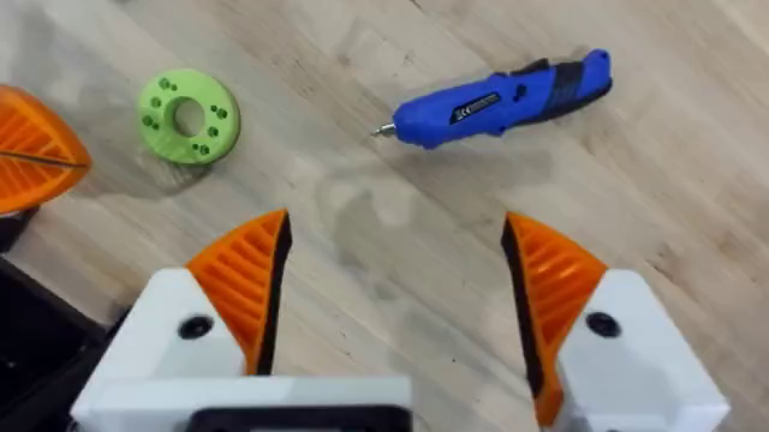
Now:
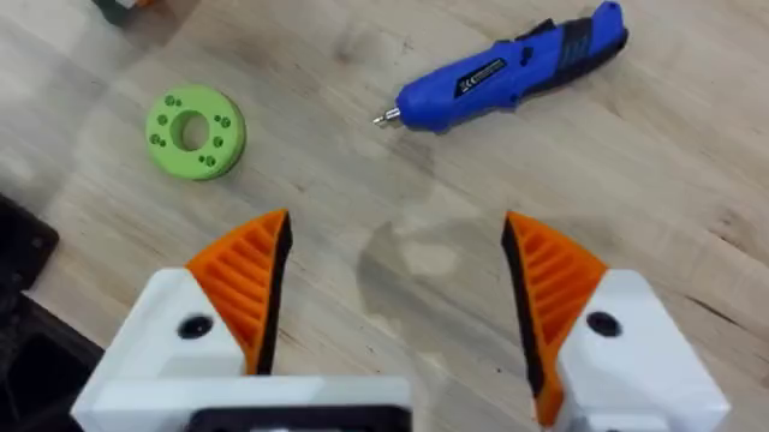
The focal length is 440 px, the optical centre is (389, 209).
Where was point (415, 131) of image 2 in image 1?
[406, 143]
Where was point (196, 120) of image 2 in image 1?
[190, 105]
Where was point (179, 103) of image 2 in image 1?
[175, 88]
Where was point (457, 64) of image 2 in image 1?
[454, 89]
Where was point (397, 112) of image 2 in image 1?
[393, 127]
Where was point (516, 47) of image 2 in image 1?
[511, 83]
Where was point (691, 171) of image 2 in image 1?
[641, 208]
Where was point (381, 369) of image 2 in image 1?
[351, 353]
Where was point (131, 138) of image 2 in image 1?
[121, 115]
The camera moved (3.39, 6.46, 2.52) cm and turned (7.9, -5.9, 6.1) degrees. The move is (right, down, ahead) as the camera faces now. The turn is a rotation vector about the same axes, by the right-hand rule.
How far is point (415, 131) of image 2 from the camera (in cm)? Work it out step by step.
Match in image 1: (406, 143)
Lens distortion: small
Corrected for the turn = (406, 143) rotated by (-7.9, 5.9, -6.1) degrees = (447, 200)
Parallax in y = 200 − 131 = 69 px
Pixels from centre = 200 − 209 = -9 px
Depth = (focal length × move down − pixels from centre × move ahead) ÷ parallax = (440 × 6.46 − (-9) × 2.52) ÷ 69 = (2842.4 − (-22.68)) ÷ 69 = 2865.08 ÷ 69 = 41.5 cm
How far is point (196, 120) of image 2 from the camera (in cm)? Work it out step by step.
Match in image 1: (190, 105)
Lens distortion: small
Corrected for the turn = (190, 105) rotated by (-7.9, 5.9, -6.1) degrees = (239, 188)
Parallax in y = 188 − 120 = 68 px
Pixels from centre = 188 − 209 = -21 px
Depth = (focal length × move down − pixels from centre × move ahead) ÷ parallax = (440 × 6.46 − (-21) × 2.52) ÷ 68 = (2842.4 − (-52.92)) ÷ 68 = 2895.32 ÷ 68 = 42.6 cm
